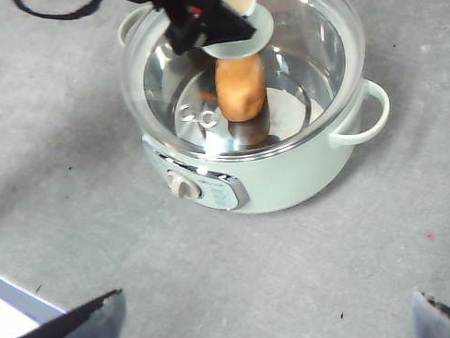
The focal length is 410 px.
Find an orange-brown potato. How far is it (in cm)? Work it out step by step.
Pixel: (240, 85)
Edges: (216, 92), (265, 85)
Apparent size = √((265 - 216)² + (92 - 85)²) = 49 px
True size ≈ 5.3 cm
Depth = focal length · true size / apparent size = 410 · 5.3 / 49 = 44.3 cm
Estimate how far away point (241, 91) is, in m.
0.428
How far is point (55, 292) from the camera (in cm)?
48.1
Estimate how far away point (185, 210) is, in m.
0.506
